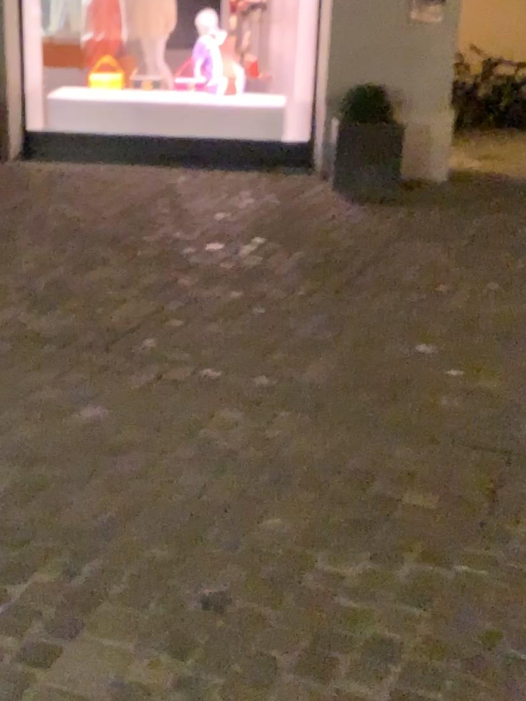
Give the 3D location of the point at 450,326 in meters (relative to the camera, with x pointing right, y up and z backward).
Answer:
(0.82, 0.11, -4.56)

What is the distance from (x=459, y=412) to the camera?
3659 millimetres

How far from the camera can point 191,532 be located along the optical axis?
2.73 m

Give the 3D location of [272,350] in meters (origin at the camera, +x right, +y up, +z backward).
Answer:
(0.04, 0.00, -4.22)

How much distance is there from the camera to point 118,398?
3.64 m

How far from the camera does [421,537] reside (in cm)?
278

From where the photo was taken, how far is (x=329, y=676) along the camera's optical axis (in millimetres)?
2175

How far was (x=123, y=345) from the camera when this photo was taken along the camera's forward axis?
4.20m

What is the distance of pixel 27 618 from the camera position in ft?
7.59

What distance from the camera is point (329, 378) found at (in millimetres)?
3935

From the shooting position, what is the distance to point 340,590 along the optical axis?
2.50 metres
